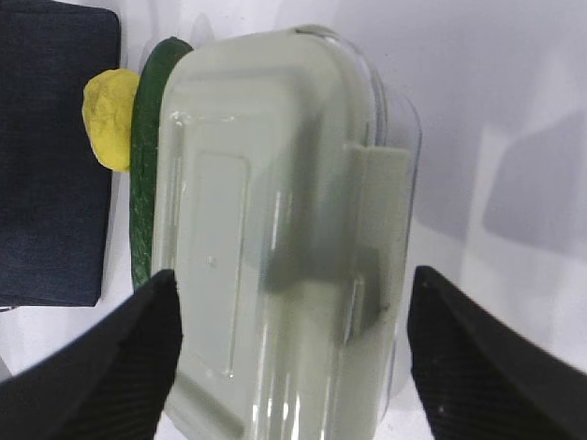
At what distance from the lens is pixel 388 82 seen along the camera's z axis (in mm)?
171

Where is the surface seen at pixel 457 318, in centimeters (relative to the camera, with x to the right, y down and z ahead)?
(3.2, 1.9, 9.1)

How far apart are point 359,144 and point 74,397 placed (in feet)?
0.261

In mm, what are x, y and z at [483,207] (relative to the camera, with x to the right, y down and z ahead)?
(60, -4, 146)

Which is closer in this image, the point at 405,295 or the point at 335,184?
the point at 335,184

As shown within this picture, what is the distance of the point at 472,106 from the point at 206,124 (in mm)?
86

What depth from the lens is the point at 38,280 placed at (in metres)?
0.336

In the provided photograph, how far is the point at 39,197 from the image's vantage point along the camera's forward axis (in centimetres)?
30.9

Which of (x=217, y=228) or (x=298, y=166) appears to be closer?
(x=298, y=166)

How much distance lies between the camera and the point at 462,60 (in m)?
0.149

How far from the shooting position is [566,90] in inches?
5.00

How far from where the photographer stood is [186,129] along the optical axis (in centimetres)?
15.9

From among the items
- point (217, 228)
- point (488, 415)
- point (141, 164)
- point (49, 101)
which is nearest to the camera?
point (488, 415)

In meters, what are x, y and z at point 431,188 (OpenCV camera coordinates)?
(0.048, -0.011, 0.159)

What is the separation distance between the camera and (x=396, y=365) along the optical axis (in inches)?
6.85

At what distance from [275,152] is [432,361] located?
0.210 ft

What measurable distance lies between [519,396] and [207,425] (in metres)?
0.113

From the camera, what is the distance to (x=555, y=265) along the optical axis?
131 millimetres

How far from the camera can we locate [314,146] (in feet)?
0.381

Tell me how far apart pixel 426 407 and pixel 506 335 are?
0.104 feet

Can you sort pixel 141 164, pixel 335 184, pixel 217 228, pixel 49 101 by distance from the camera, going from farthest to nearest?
pixel 49 101, pixel 141 164, pixel 217 228, pixel 335 184

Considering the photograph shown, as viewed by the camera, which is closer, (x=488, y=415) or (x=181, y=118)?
(x=488, y=415)

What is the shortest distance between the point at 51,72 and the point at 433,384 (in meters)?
0.305
